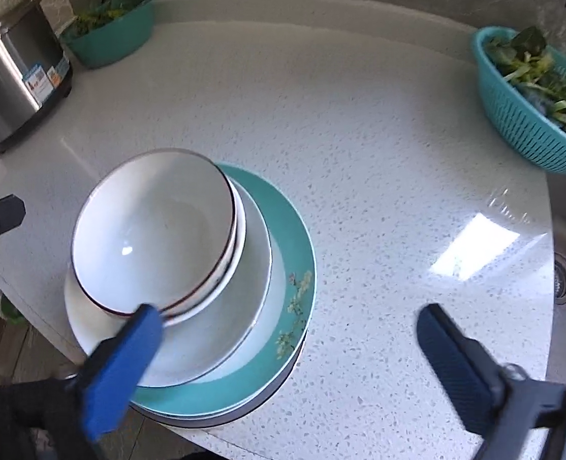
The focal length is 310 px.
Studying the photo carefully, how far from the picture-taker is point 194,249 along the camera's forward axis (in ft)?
0.541

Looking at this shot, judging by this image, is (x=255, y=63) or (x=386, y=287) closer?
(x=386, y=287)

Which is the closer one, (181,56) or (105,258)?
(105,258)

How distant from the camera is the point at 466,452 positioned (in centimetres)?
15.9

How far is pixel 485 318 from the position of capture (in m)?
0.205

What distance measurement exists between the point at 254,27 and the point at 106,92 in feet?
0.827

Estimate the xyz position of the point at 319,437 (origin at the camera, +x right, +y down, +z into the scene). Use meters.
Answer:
(0.025, 0.145, 0.181)

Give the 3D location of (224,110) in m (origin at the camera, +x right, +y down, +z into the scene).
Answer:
(-0.066, -0.134, 0.328)

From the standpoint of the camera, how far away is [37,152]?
1.124 ft

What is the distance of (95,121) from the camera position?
1.150 ft

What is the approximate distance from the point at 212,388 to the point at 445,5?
50.2 centimetres

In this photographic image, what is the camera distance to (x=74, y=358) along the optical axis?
8.36 inches

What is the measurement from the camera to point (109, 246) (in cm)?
16.4

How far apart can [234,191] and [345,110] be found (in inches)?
8.33

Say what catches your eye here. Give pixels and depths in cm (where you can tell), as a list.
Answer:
- teal floral plate (295, 292): 19.4 cm
- rice cooker (10, 68)
- tabletop (389, 150): 28.6 cm

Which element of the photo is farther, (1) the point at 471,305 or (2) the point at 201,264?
(1) the point at 471,305

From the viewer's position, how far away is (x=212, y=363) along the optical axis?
0.146m

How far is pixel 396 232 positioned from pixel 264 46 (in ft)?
1.051
